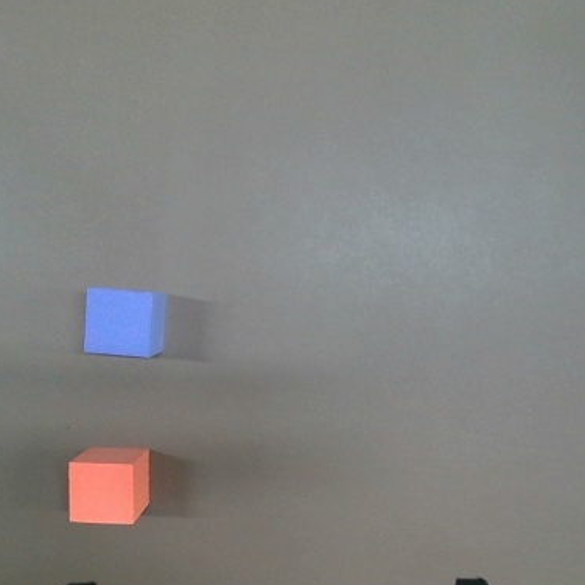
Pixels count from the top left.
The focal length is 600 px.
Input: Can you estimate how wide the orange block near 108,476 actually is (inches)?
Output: 2.9 in
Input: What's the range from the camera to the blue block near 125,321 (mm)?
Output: 554 mm
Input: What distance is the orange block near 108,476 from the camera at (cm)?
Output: 57.4 cm
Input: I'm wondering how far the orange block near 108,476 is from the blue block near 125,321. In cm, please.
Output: 15.0 cm
